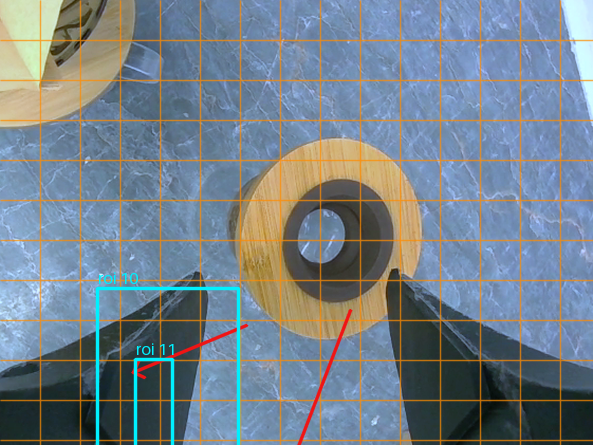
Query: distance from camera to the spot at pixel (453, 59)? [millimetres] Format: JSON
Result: {"answer_mm": 420}
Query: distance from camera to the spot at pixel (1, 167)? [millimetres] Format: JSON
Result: {"answer_mm": 292}
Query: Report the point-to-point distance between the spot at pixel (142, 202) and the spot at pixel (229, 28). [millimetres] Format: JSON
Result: {"answer_mm": 143}
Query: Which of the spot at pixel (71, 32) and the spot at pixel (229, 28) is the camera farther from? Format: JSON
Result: {"answer": "spot at pixel (229, 28)"}
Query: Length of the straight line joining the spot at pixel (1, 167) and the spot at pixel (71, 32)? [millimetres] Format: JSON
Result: {"answer_mm": 168}
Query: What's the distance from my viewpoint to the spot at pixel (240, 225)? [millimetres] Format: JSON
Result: {"answer_mm": 211}
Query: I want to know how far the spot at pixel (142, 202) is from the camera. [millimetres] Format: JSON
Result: {"answer_mm": 327}
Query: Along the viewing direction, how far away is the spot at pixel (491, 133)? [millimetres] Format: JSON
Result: {"answer_mm": 445}
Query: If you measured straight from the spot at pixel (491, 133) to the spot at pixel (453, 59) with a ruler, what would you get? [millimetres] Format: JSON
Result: {"answer_mm": 82}
